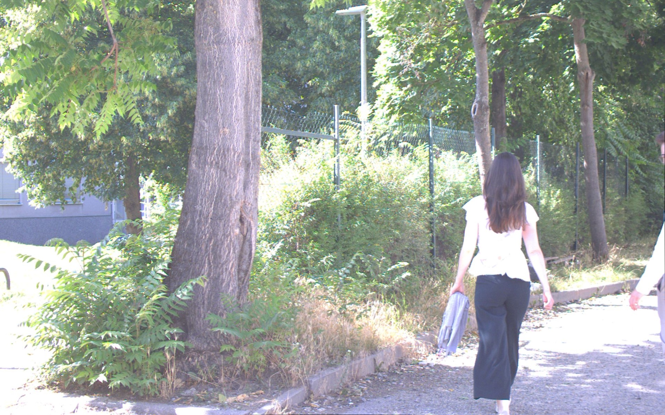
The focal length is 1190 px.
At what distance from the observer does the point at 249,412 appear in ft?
24.4

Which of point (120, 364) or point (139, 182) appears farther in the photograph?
point (139, 182)

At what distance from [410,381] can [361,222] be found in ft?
10.0

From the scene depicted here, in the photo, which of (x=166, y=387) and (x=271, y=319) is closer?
(x=166, y=387)

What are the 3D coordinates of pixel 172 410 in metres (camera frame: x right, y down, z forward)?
(-1.01, 1.31, 7.55)

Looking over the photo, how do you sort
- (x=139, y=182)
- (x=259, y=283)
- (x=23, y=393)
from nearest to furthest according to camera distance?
(x=23, y=393) → (x=259, y=283) → (x=139, y=182)

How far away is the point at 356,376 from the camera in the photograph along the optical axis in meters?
8.23

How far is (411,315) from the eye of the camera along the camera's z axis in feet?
34.5

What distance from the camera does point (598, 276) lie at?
15.7 metres

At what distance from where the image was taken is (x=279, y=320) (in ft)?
26.6

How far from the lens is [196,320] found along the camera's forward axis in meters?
8.11

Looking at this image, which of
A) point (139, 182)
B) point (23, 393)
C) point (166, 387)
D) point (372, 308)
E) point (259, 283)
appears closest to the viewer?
point (166, 387)

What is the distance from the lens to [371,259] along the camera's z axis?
10884mm

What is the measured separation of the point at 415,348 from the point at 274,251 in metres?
1.56

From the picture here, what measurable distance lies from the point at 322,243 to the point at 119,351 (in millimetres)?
3712

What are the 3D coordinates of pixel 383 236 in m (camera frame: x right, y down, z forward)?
(0.54, 0.34, 12.08)

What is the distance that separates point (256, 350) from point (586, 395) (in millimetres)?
2350

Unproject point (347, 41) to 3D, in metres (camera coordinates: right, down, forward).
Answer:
(0.33, -3.10, 22.85)

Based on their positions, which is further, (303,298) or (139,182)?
(139,182)

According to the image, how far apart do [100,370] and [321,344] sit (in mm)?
1626

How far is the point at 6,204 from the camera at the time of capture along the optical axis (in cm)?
3952

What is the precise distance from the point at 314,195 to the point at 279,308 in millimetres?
3047

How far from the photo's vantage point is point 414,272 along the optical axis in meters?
12.9
